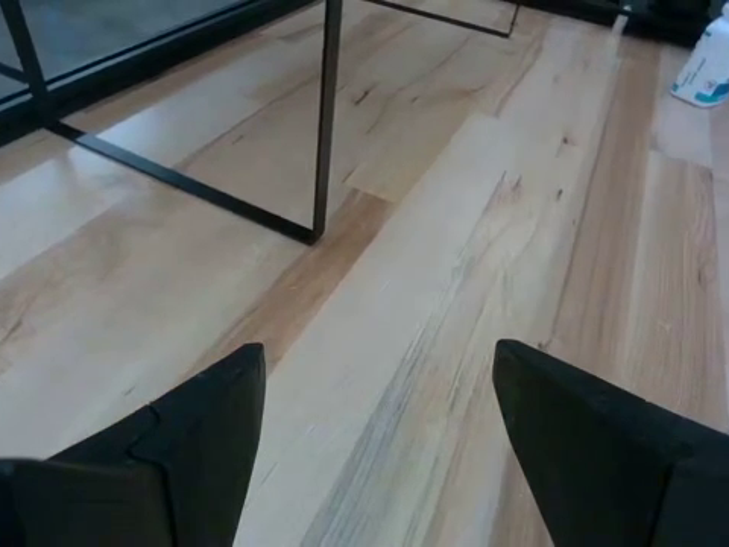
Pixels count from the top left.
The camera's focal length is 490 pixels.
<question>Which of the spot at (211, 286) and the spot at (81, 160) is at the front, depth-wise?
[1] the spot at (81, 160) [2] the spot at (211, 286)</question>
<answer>[2]</answer>
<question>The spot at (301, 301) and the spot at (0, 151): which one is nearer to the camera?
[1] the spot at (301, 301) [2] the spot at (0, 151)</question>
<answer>[1]</answer>
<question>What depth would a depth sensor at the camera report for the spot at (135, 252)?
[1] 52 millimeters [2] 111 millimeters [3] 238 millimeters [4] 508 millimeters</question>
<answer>[3]</answer>
